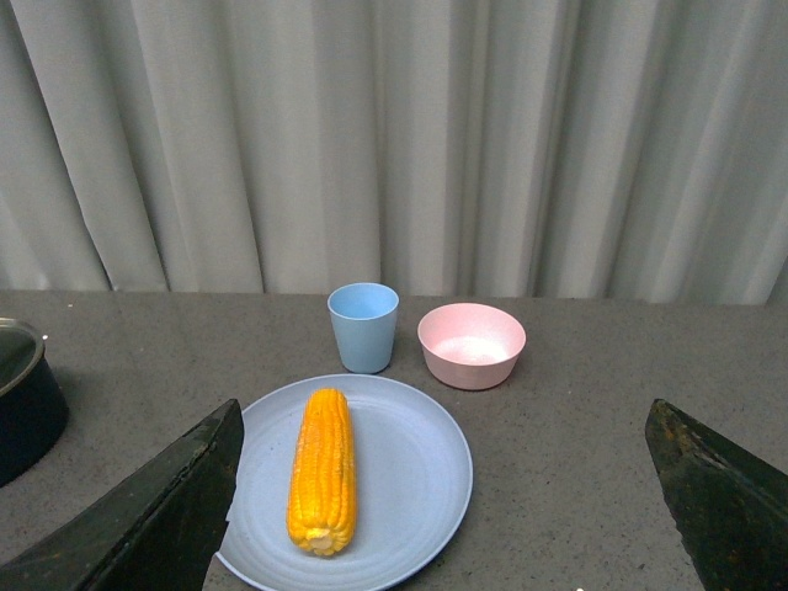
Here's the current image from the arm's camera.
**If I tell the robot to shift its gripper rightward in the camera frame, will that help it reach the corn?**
no

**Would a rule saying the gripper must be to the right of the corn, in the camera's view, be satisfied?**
yes

